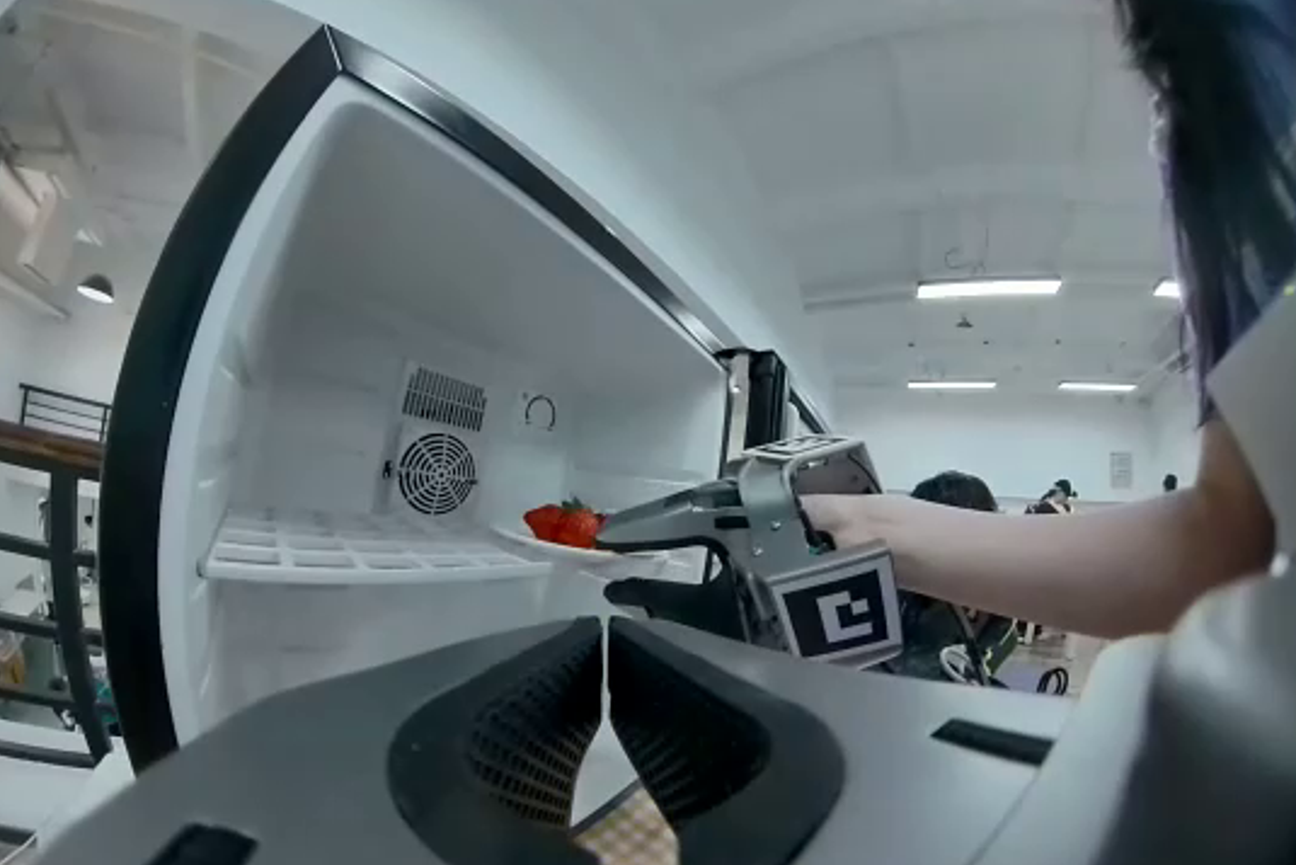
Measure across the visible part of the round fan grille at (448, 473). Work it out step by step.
Actual size ~ 7.7 cm
Edges: (398, 473), (476, 473)
Size in the image = 476 - 398 = 78 px
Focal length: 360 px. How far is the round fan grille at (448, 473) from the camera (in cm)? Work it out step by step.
Depth = focal length * actual size / size in the image = 360 * 7.7 / 78 = 35.5 cm
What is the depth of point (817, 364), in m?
4.50
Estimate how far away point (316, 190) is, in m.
0.13
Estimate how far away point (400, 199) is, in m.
0.15
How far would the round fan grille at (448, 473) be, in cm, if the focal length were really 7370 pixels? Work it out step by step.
Depth = focal length * actual size / size in the image = 7370 * 7.7 / 78 = 727.6 cm
